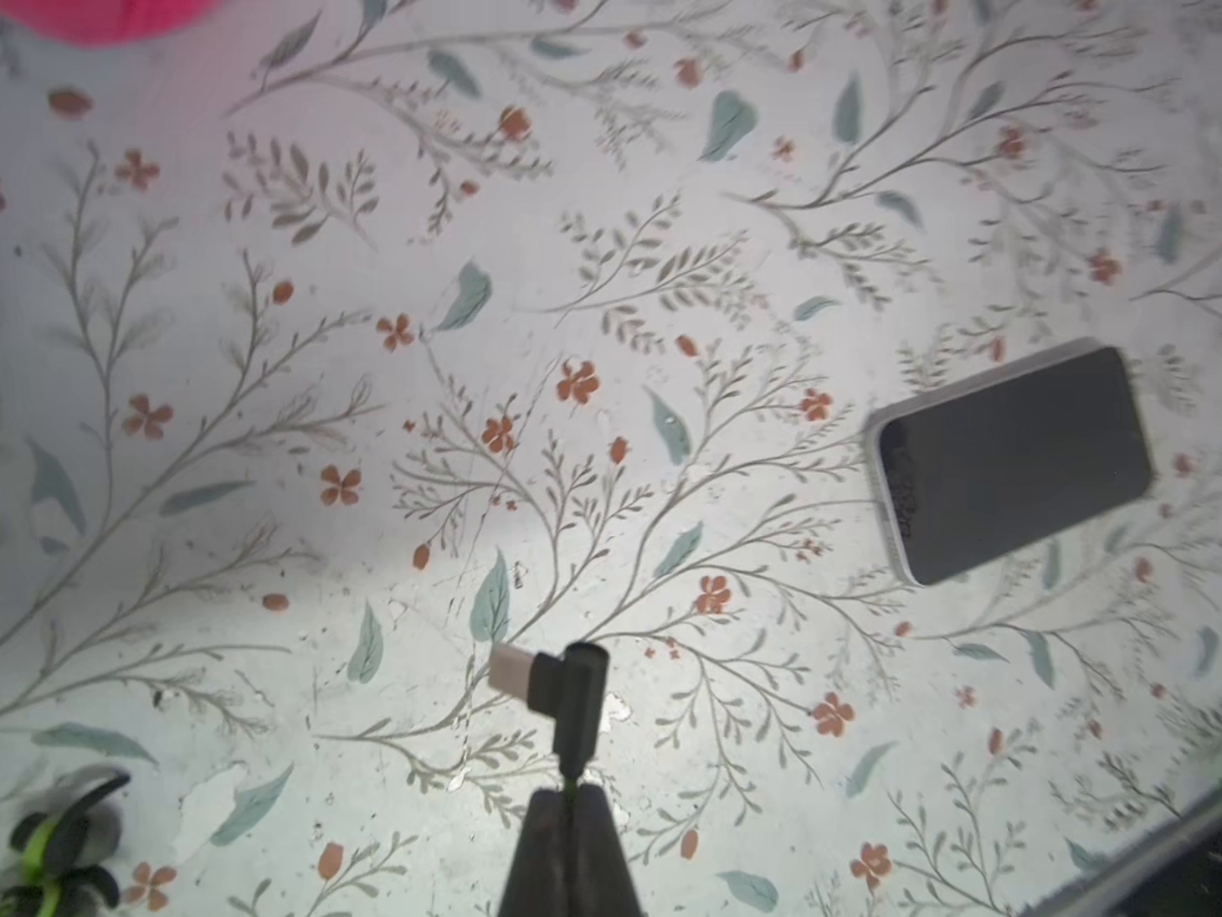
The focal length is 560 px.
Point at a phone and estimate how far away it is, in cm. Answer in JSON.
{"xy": [1007, 455], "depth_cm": 25.0}
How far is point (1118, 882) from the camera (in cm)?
26.4
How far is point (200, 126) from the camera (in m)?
0.184
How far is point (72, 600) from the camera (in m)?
0.174
